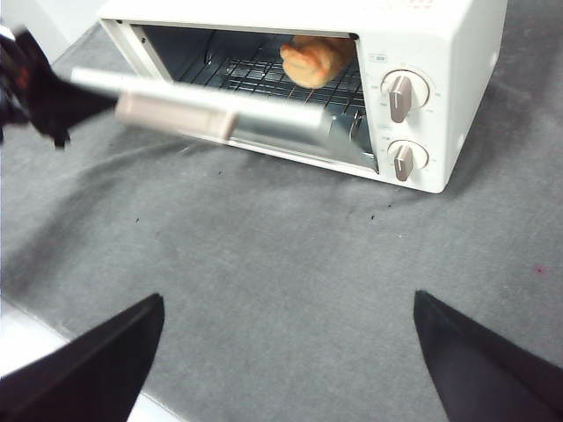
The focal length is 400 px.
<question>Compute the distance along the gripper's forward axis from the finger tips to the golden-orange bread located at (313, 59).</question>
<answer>30.8 cm</answer>
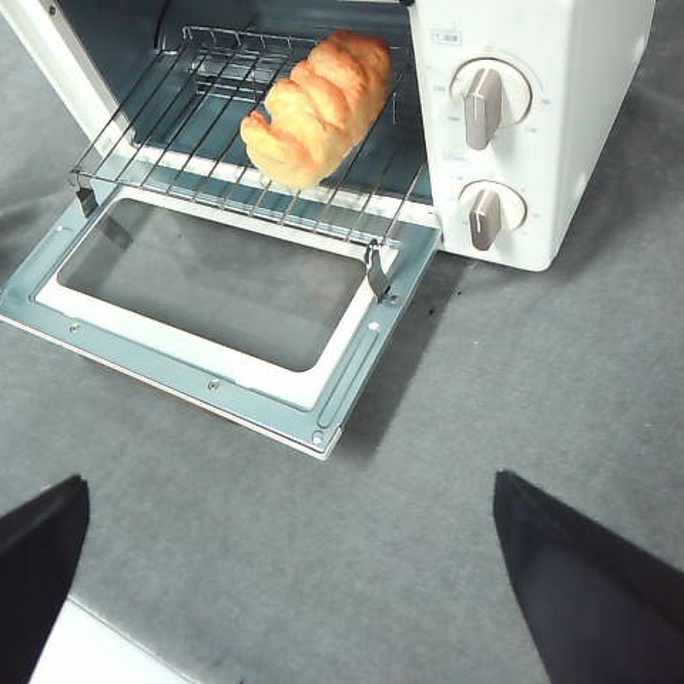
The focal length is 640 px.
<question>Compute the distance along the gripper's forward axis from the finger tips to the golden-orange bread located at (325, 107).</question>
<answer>28.7 cm</answer>
